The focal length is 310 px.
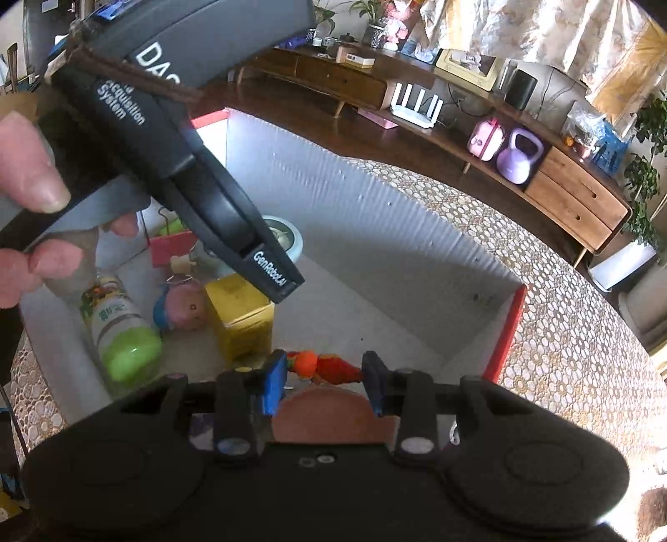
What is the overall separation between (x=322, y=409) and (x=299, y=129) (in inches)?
63.55

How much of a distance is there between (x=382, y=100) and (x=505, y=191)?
0.84m

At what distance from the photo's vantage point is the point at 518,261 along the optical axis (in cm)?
35.7

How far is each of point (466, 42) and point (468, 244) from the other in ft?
5.42

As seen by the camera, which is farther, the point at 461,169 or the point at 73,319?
the point at 461,169

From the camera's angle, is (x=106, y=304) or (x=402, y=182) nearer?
(x=106, y=304)

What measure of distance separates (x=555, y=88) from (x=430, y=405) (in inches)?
72.50

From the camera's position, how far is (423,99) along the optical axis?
1.41m

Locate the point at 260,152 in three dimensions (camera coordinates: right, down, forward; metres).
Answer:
(-0.059, -0.116, 0.251)

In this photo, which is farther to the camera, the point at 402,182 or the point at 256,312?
the point at 402,182

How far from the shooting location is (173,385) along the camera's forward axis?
0.08 meters

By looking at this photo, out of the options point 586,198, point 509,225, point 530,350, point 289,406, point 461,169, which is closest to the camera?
point 289,406

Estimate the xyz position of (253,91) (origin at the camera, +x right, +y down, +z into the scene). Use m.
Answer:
(-0.495, -1.285, 1.752)

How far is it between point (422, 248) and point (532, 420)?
159mm

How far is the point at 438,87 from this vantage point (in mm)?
1353

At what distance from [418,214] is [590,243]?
1548mm

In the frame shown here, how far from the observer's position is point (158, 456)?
4.9cm

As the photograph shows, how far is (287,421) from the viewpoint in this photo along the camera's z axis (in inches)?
6.25

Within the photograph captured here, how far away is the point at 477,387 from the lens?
81 mm

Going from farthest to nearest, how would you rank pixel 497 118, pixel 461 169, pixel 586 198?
pixel 461 169 → pixel 497 118 → pixel 586 198

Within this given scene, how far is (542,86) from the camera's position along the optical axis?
1081 millimetres

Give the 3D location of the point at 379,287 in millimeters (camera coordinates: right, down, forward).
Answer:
(42, 3, 249)

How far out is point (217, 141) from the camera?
0.839 feet
